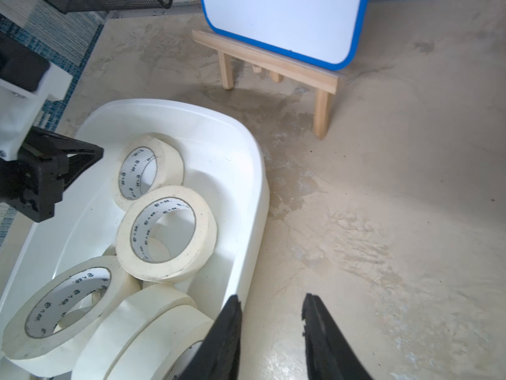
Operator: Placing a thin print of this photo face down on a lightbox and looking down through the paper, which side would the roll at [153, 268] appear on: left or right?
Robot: right
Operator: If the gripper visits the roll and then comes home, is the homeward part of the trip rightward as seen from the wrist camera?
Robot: yes
